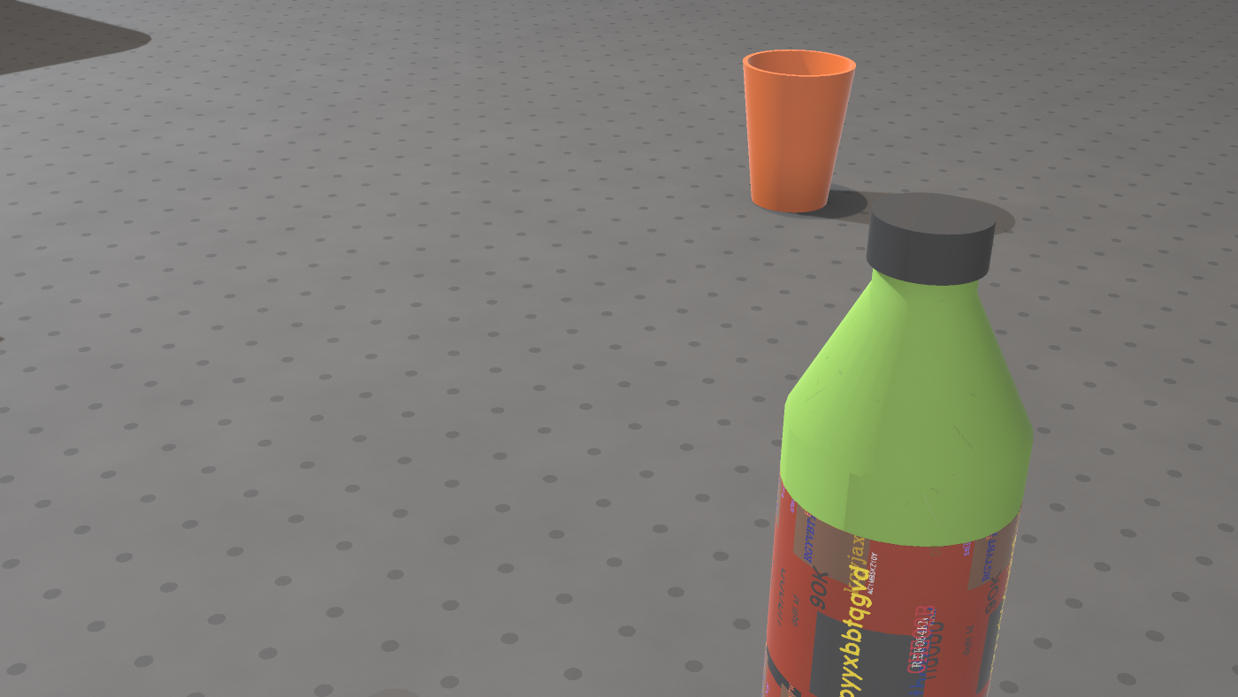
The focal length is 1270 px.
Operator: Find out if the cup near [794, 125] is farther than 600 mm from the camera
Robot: Yep
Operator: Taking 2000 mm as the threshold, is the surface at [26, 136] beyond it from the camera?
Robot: Nope
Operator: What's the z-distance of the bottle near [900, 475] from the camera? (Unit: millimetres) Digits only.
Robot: 308
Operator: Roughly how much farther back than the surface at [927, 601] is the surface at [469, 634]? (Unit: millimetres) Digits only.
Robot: 135
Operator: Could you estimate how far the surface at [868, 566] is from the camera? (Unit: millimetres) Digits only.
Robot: 321
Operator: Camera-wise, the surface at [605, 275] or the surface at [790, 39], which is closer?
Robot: surface at [605, 275]
